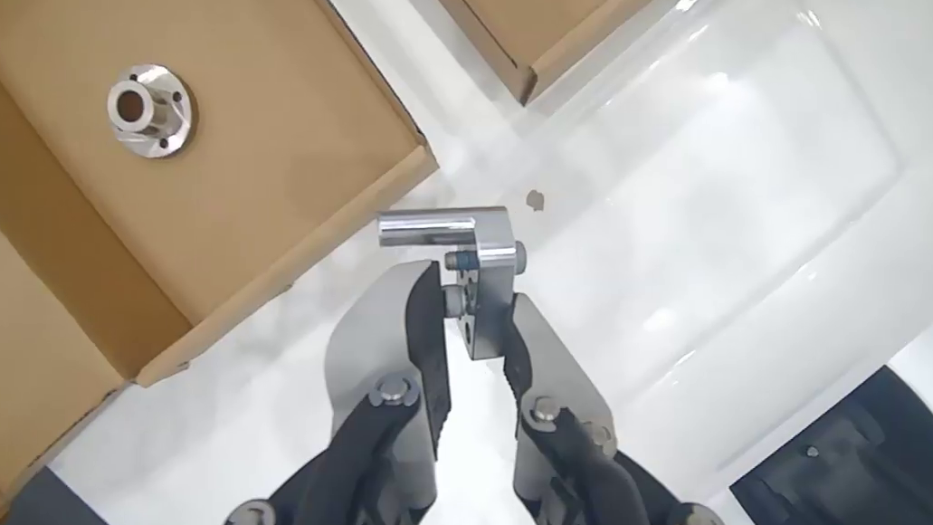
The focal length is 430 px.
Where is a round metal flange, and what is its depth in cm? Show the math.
Pixel: (149, 105)
Edges: (123, 142), (181, 80)
Size in pixels = √((181 - 123)² + (142 - 80)²) = 85 px
Real size ≈ 5.2 cm
Depth = focal length × real size / size in pixels = 430 × 5.2 / 85 = 26.3 cm
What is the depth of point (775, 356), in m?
0.301
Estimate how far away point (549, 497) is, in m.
0.083
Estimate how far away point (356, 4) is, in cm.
25.5
